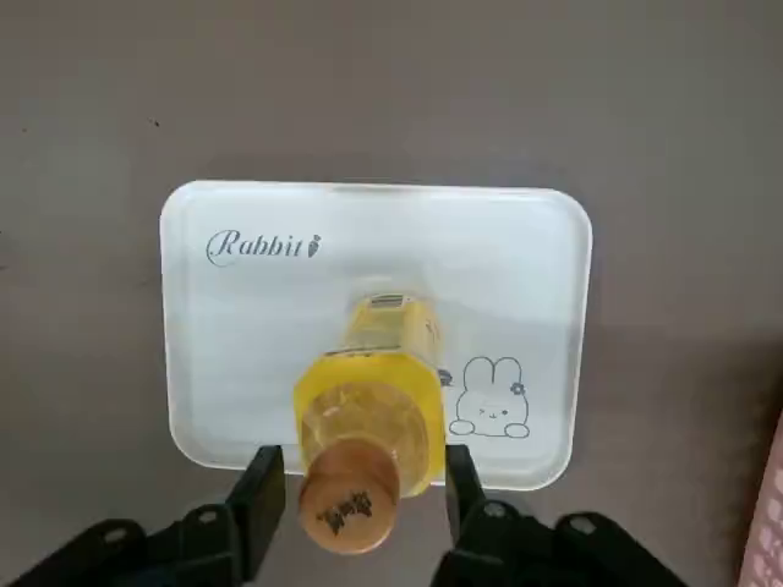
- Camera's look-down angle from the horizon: 80°
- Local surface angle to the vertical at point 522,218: 88°
